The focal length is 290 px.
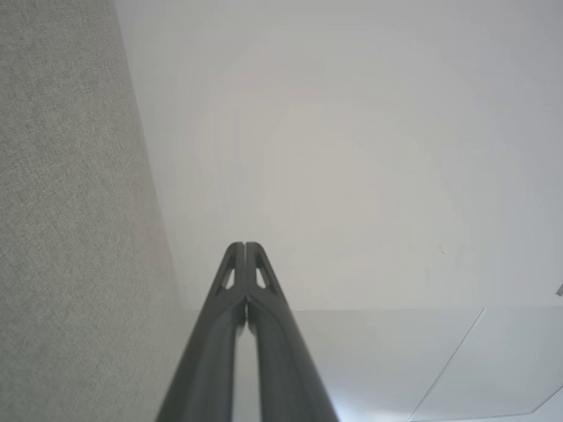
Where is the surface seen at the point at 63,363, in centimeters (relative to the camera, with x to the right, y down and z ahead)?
(-14.5, 10.3, 17.5)

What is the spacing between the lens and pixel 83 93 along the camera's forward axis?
199 mm

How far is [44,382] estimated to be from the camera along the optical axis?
0.158m

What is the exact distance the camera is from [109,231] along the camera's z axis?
230mm

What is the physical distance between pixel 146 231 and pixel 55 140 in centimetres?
15.8

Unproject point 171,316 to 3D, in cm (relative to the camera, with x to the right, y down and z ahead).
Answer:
(-15.6, 14.9, 39.3)

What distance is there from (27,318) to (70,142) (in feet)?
0.384

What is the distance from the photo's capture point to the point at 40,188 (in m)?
0.156

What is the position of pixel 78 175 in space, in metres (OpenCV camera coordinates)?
(-0.147, -0.026, 0.191)

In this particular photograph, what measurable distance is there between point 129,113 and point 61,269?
178mm

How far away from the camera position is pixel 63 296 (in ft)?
0.573

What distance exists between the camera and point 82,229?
194 mm

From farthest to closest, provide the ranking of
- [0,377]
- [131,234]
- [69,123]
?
1. [131,234]
2. [69,123]
3. [0,377]

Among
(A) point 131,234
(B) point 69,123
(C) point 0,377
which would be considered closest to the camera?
(C) point 0,377

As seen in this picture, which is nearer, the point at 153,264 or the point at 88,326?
the point at 88,326

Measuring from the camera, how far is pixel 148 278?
31.0 centimetres

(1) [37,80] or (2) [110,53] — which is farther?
(2) [110,53]

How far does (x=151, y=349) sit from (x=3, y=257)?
8.89 inches

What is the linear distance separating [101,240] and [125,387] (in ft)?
0.482

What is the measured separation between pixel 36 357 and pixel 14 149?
0.405 feet

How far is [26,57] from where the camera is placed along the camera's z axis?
0.144 metres

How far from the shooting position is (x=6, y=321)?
0.436 ft

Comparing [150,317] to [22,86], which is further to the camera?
[150,317]
